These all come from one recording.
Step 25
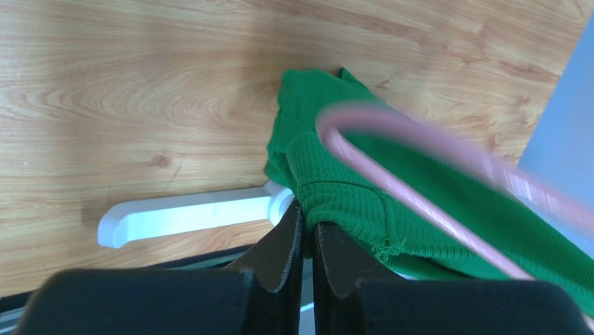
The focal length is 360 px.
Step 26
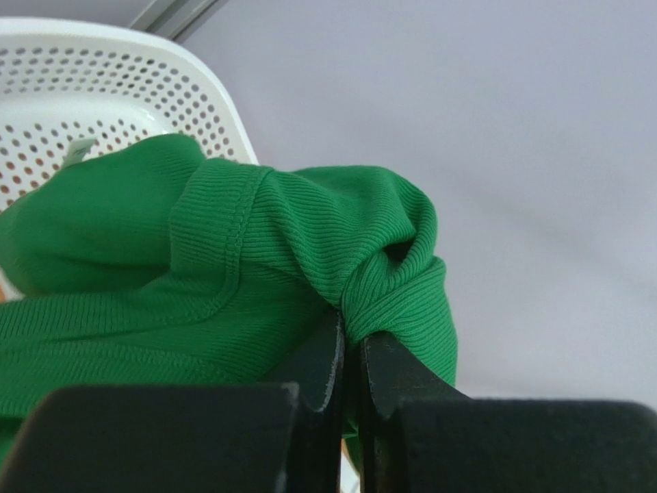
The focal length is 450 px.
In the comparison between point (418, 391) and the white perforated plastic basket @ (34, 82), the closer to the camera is point (418, 391).
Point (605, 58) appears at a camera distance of 11.3 in.
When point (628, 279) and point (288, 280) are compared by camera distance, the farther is point (628, 279).
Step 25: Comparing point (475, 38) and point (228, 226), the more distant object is point (475, 38).
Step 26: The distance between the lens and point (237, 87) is 17.9 in.
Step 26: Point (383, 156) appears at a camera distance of 15.8 in.
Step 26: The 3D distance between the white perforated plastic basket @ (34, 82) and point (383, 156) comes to 11.4 in.
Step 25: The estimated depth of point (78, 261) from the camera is 12.8 in.
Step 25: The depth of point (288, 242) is 3.8 in.
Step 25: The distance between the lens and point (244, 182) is 15.1 in.
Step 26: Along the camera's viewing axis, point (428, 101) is 14.2 in out.
